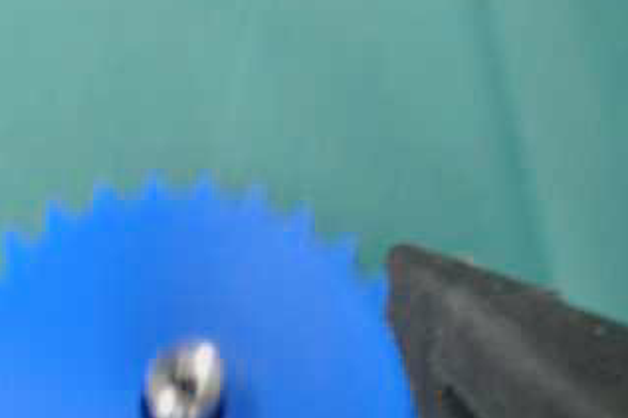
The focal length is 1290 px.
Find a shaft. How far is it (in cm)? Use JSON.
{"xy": [185, 385], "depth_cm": 17.5}
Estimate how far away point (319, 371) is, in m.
0.186
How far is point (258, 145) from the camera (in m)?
0.241
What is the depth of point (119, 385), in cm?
18.3
